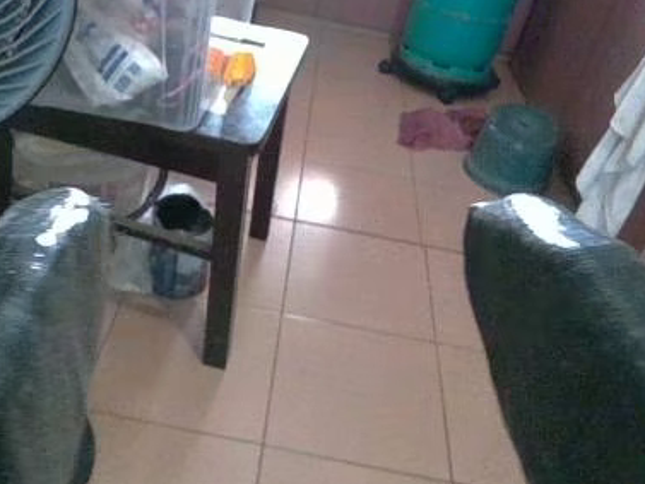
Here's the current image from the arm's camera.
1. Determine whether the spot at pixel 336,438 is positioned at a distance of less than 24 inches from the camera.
no
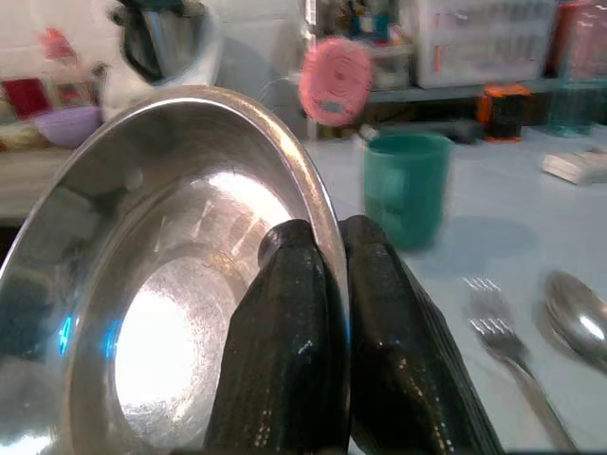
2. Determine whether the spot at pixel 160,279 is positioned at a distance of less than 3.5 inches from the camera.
no
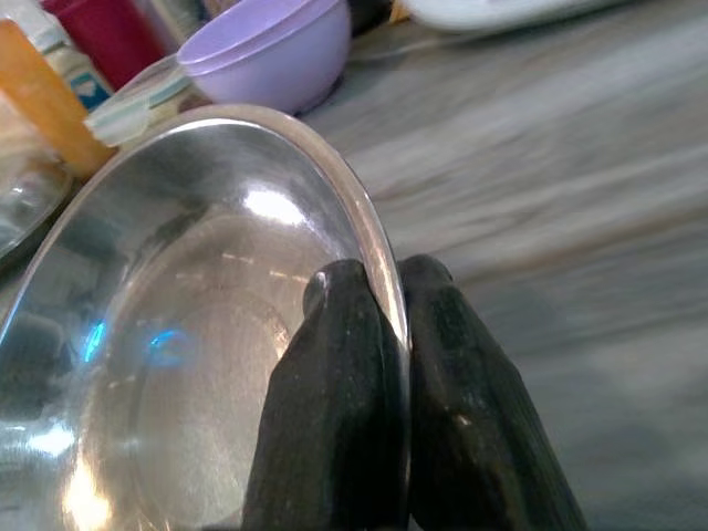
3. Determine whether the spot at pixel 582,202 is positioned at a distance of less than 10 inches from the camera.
yes
